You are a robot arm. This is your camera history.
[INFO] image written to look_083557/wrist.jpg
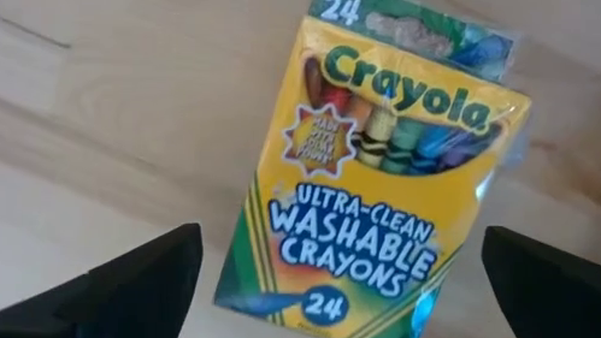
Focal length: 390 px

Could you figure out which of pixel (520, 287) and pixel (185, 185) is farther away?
Pixel (185, 185) is deeper.

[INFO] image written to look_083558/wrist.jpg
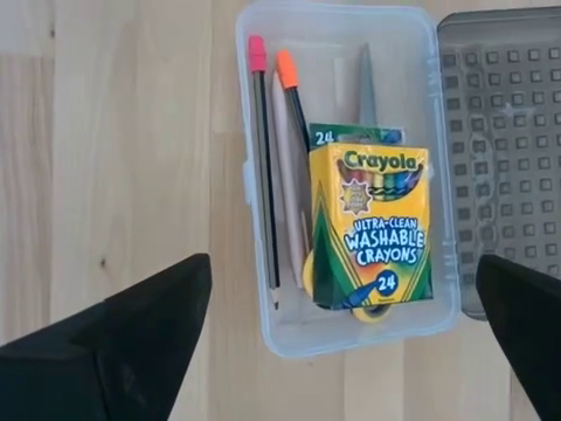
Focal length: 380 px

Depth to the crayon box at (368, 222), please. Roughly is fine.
I'd estimate 21 centimetres.

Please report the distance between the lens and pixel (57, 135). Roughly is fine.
24 centimetres.

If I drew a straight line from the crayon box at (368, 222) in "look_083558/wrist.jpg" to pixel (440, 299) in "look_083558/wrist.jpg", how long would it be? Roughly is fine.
It's about 8 centimetres.

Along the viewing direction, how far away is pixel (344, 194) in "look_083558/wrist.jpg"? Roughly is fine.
The depth is 21 centimetres.

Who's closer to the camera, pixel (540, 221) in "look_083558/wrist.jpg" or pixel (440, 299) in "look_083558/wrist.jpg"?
Pixel (440, 299) in "look_083558/wrist.jpg", by the look of it.

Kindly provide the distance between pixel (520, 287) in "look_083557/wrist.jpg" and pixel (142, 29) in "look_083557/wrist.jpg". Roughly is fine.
They're about 13 centimetres apart.

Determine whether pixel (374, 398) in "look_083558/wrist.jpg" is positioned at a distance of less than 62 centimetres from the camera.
yes

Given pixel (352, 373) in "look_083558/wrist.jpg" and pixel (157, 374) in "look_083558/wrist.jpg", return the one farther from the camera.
My answer is pixel (352, 373) in "look_083558/wrist.jpg".

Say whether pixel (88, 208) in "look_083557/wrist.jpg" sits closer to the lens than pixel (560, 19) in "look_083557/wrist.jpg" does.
no

